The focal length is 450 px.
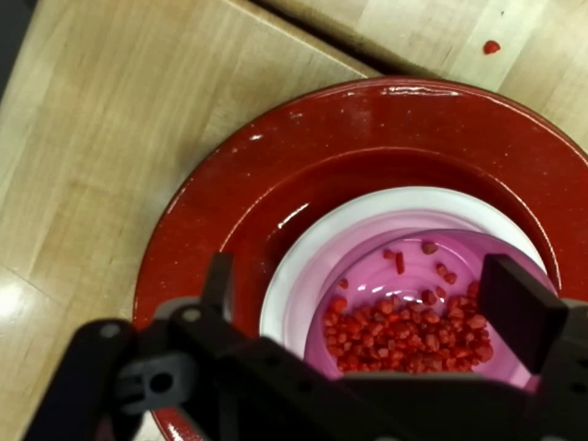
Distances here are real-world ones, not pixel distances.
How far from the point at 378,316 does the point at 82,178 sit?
0.571 ft

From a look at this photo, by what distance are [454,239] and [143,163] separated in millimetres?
167

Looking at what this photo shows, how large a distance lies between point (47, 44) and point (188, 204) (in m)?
0.11

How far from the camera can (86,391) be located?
0.278 ft

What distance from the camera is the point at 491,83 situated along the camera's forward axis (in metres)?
0.23

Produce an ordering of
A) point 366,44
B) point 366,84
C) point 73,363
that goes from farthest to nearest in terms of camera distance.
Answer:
1. point 366,44
2. point 366,84
3. point 73,363

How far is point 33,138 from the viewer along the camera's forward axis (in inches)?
8.99

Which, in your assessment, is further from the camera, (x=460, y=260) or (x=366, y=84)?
(x=460, y=260)

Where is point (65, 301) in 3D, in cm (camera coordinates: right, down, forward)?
(-12.8, 4.5, 24.7)

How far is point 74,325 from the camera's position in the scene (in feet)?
0.82

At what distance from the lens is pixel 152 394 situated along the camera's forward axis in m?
0.11

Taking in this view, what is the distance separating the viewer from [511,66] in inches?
8.94

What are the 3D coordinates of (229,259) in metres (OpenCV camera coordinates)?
(-0.022, 0.013, 0.148)

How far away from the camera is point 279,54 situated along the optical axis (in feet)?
0.73

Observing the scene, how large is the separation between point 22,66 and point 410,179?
20.5 cm

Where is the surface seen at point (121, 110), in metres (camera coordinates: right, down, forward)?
(-0.088, -0.056, 0.227)

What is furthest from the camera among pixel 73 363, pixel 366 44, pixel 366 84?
pixel 366 44

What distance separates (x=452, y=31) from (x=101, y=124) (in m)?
0.18

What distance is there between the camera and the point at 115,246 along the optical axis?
24.2 centimetres

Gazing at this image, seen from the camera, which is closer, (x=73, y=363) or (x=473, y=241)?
(x=73, y=363)

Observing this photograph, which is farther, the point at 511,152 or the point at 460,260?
the point at 460,260

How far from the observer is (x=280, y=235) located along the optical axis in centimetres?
23.6

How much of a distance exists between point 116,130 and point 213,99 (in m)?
0.05
